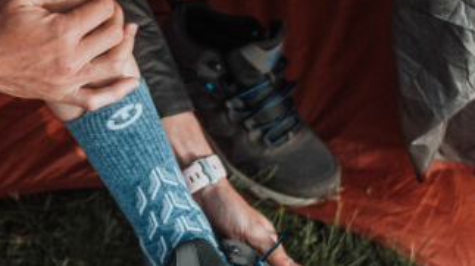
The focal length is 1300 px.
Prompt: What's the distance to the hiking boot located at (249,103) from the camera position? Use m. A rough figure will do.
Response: Approximately 1.29 m.

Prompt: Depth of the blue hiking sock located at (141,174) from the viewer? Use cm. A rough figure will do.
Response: Approximately 107 cm.

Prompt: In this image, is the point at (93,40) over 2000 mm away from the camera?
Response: No.

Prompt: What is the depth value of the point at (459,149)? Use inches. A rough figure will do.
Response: Approximately 51 in.

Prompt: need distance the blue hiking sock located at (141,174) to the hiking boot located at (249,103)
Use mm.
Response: Approximately 251 mm.

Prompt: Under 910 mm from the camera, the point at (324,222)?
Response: No.

